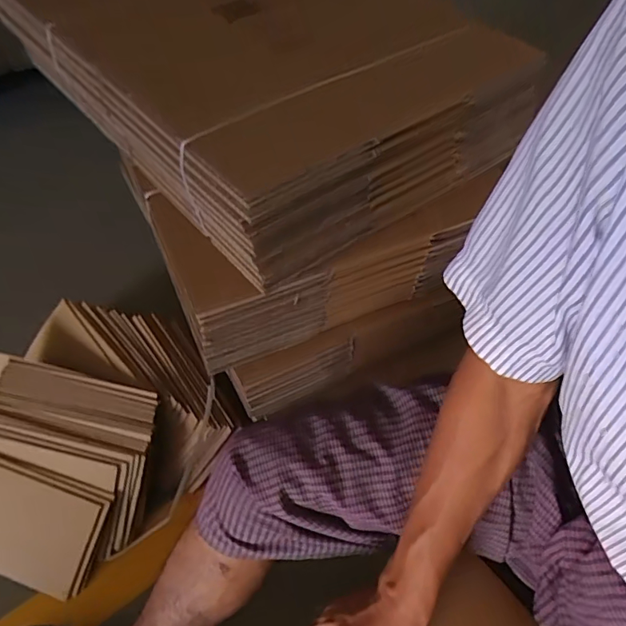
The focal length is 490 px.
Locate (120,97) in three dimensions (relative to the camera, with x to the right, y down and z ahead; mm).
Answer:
(-207, -235, 612)

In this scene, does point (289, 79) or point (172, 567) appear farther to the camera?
point (289, 79)

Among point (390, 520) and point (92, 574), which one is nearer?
point (390, 520)

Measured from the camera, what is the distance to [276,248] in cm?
54.0

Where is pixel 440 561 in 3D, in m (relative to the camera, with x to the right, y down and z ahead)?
(0.104, 0.203, 0.369)

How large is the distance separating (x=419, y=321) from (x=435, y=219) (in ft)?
0.510

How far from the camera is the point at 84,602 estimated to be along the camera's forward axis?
0.729 meters

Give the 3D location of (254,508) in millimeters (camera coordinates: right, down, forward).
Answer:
(-54, 188, 460)

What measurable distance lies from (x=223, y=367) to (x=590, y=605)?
49.2 centimetres

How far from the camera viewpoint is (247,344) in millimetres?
640

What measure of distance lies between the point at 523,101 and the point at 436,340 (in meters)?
0.368

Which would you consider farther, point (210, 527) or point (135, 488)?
point (135, 488)

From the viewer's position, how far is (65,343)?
37.36 inches

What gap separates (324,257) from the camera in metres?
0.592

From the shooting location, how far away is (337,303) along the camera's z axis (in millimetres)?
656

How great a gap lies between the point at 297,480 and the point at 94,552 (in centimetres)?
47.3

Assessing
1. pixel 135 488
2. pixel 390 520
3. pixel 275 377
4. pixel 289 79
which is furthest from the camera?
pixel 289 79

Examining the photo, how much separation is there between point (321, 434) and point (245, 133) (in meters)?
0.358

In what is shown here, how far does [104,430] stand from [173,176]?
417 millimetres

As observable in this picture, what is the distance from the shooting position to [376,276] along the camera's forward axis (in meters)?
0.646

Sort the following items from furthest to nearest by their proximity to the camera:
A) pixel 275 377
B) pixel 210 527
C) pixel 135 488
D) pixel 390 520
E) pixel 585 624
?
pixel 135 488
pixel 275 377
pixel 210 527
pixel 390 520
pixel 585 624

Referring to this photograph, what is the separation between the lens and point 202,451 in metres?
0.802

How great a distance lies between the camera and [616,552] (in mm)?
286
